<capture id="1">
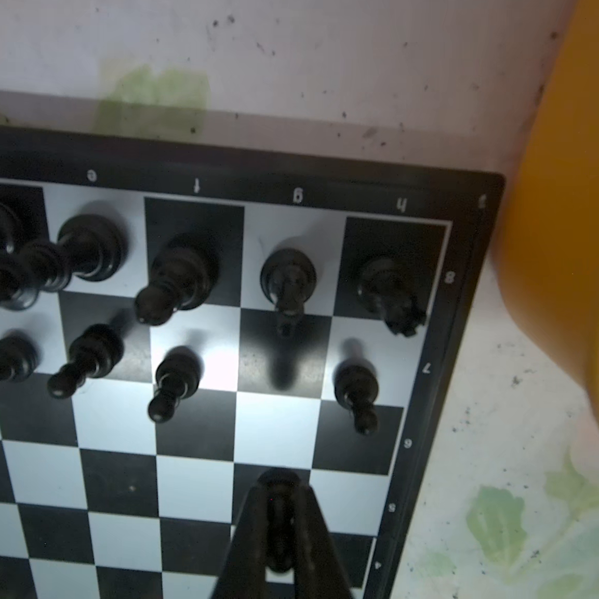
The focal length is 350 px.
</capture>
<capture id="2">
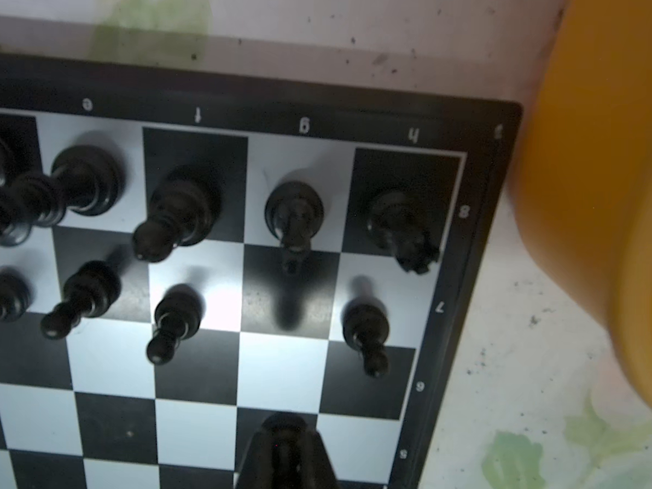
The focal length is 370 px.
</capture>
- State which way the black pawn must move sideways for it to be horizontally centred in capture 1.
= right
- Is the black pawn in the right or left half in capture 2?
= left
